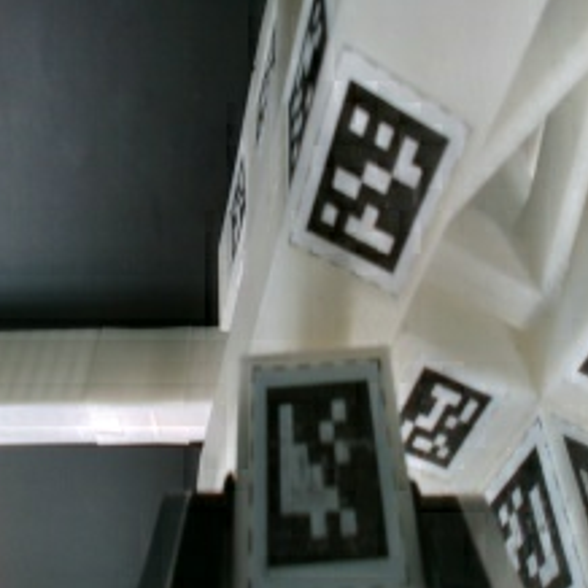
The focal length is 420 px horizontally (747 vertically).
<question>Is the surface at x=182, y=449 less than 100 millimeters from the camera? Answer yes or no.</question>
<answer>No.</answer>
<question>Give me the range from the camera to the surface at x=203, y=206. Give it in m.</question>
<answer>It's roughly 0.210 meters from the lens.</answer>
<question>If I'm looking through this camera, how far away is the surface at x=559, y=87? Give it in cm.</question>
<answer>The camera is 8.1 centimeters from the surface at x=559, y=87.</answer>
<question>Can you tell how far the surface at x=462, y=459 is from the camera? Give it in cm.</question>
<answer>The camera is 12.0 centimeters from the surface at x=462, y=459.</answer>
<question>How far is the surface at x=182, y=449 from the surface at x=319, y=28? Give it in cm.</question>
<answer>Close to 25.2 centimeters.</answer>
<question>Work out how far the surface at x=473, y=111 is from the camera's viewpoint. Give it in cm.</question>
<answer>I'd say 7.4 centimeters.</answer>
